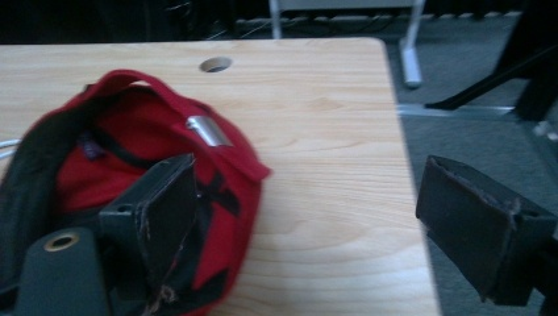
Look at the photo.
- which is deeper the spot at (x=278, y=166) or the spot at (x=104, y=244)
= spot at (x=278, y=166)
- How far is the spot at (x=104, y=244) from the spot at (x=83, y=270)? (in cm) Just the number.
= 1.3
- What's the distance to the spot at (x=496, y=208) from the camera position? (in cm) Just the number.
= 6.5
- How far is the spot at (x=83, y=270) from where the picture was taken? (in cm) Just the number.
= 5.1
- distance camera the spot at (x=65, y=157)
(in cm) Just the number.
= 23.4
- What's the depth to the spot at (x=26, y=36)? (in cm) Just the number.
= 124.6
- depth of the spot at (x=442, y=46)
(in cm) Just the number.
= 164.2
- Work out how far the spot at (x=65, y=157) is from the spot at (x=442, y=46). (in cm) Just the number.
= 191.4
